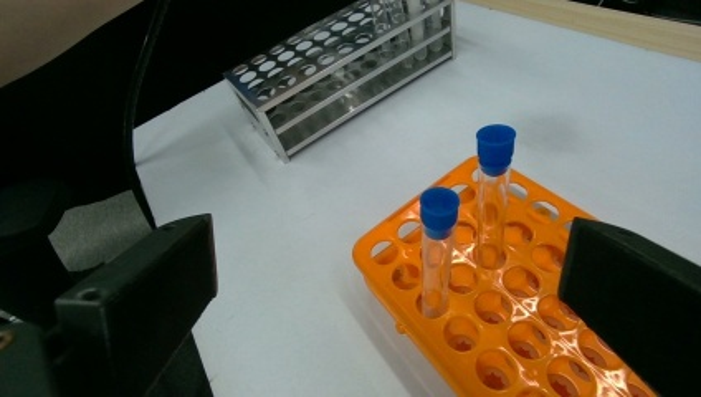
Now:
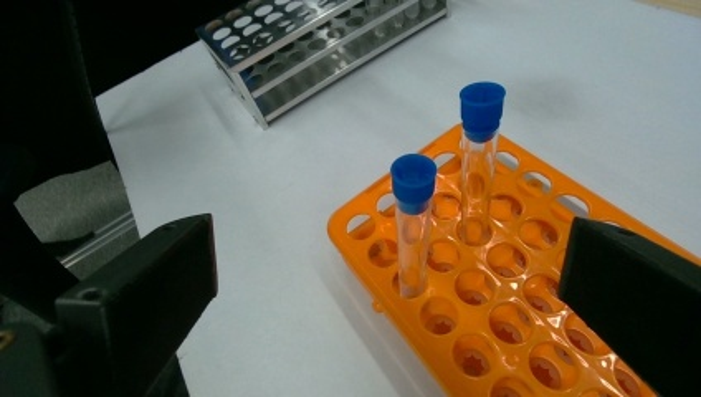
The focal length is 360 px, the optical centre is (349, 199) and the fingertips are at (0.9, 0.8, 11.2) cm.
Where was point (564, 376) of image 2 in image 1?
[581, 392]
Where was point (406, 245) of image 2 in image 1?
[429, 269]
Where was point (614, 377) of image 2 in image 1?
[628, 392]
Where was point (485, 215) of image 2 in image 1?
[499, 241]
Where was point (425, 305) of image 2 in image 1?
[446, 325]
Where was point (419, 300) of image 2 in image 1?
[441, 319]
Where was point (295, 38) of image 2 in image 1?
[315, 81]
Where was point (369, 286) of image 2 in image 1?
[393, 308]
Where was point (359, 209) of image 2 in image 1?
[382, 236]
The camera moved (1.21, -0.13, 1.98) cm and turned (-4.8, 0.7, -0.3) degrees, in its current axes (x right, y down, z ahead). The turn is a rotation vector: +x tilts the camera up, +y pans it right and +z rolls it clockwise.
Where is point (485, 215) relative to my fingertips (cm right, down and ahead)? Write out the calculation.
Match in image 1: (499, 241)
Lens distortion: small
With the camera's turn undone = (499, 241) rotated by (4.8, -0.7, 0.3) degrees = (493, 211)
Disparity in x = 493 - 485 = 8 px, too small to triangulate
Depth ~ 17.7 cm
Right of the camera = (x - centre x) * depth / focal length = (485 - 349) * 17.7 / 360 = 6.7 cm
Down from the camera = (y - centre y) * depth / focal length = (215 - 199) * 17.7 / 360 = 0.8 cm
Offset = (right, down, depth) - fingertips = (6.7, 0.8, 17.7) - (0.9, 0.8, 11.2) = (5.8, 0.0, 6.5) cm
Between the fingers? no
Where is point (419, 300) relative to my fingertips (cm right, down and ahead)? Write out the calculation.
Match in image 1: (441, 319)
Lens distortion: small
With the camera's turn undone = (441, 319) rotated by (4.8, -0.7, 0.3) degrees = (434, 286)
Disparity in x = 434 - 419 = 15 px
Pixels from centre = 434 - 349 = 85 px
Depth = (focal length * move right - pixels from centre * move ahead) / disparity = (360 * 1.21 - 85 * 1.98) / 15 = (435.6 - 168.3) / 15 = 267.3 / 15 = 17.8 cm
Right of the camera = (x - centre x) * depth / focal length = (419 - 349) * 17.8 / 360 = 3.5 cm
Down from the camera = (y - centre y) * depth / focal length = (300 - 199) * 17.8 / 360 = 5.0 cm
Offset = (right, down, depth) - fingertips = (3.5, 5.0, 17.8) - (0.9, 0.8, 11.2) = (2.6, 4.2, 6.6) cm
Between the fingers? no
